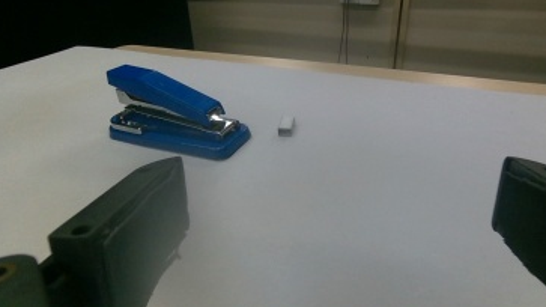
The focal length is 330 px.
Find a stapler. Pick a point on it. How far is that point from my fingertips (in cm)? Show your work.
Where the fingertips would meet: at (335, 166), depth ≈ 11.2 cm
Stapler: at (170, 119), depth ≈ 28.7 cm
Ahead = object depth - fingertip depth = 28.7 - 11.2 = 17.5 cm
Right of the fingertips ≈ -13.1 cm
Down from the fingertips ≈ -3.1 cm
Total distance = sqrt(ahead^2 + right^2 + down^2) = sqrt(17.5^2 + (-13.1)^2 + (-3.1)^2) = 22.1 cm
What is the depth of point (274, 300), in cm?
16.4
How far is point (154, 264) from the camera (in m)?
0.074
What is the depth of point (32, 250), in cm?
19.6
